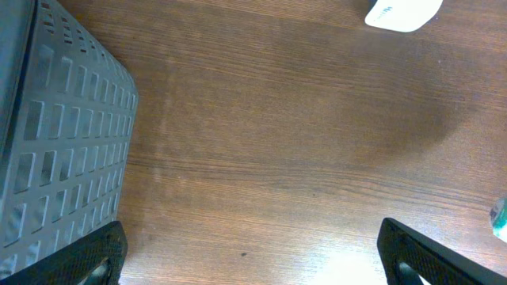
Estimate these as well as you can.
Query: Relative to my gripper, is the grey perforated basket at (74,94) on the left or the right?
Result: Left.
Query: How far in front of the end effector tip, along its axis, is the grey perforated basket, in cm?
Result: 14.2 cm.
